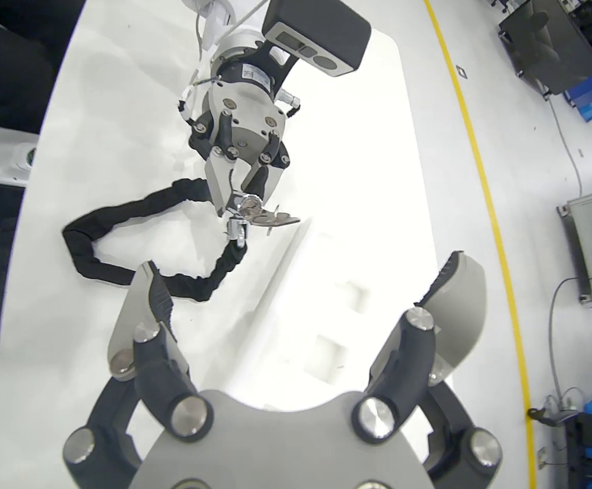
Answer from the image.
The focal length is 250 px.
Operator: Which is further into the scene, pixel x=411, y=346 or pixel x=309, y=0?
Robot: Pixel x=309, y=0.
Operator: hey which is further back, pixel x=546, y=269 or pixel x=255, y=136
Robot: Pixel x=546, y=269.
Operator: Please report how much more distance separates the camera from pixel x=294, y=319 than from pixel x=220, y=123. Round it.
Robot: Around 10 centimetres.
